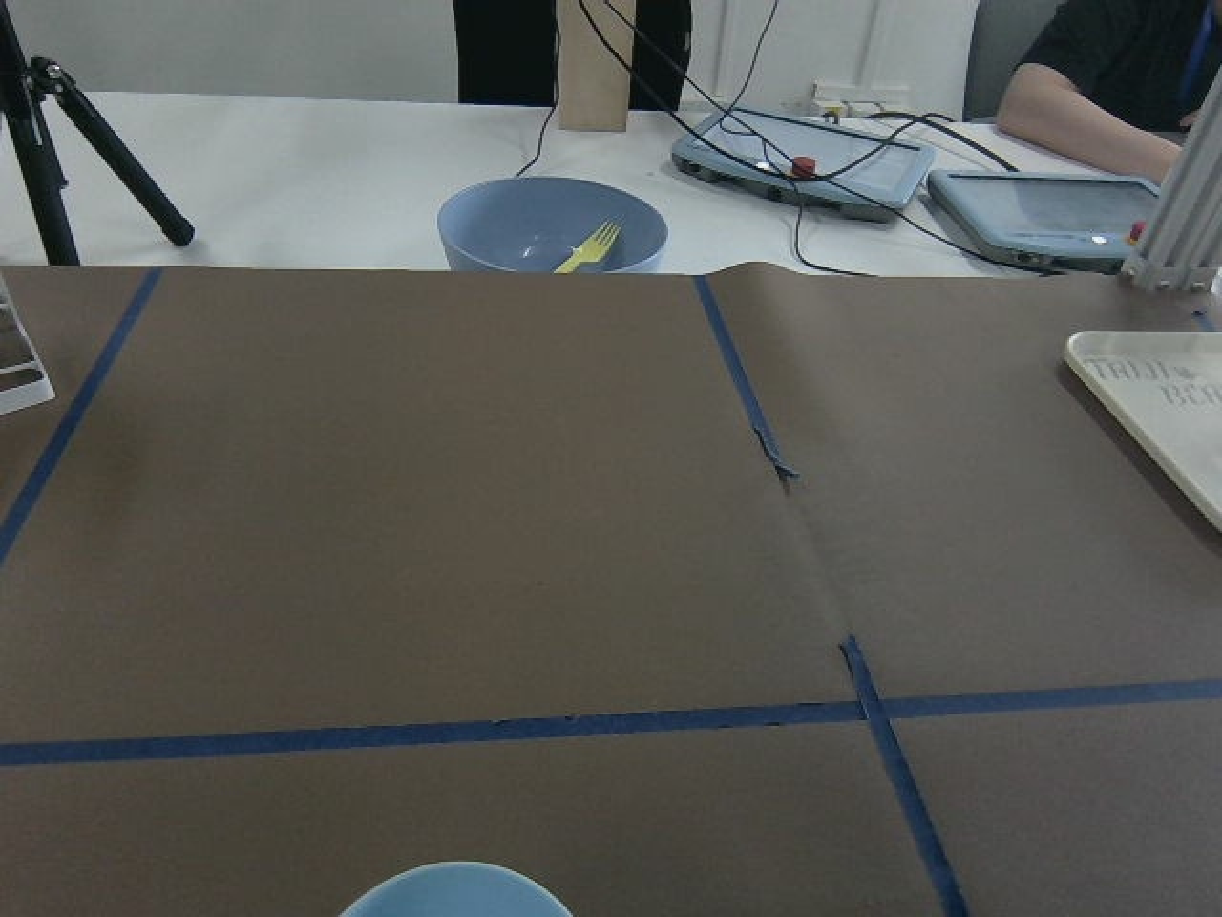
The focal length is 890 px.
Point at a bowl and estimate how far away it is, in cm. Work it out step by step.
Position in the image: (506, 224)
Opposite edges: (438, 224), (665, 224)
Apparent size = 665 - 438 = 227 px
Physical size ≈ 19.7 cm
Depth = focal length * physical size / apparent size = 890 * 19.7 / 227 = 77.2 cm
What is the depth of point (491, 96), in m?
1.492
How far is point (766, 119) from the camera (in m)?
1.198
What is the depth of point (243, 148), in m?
1.070
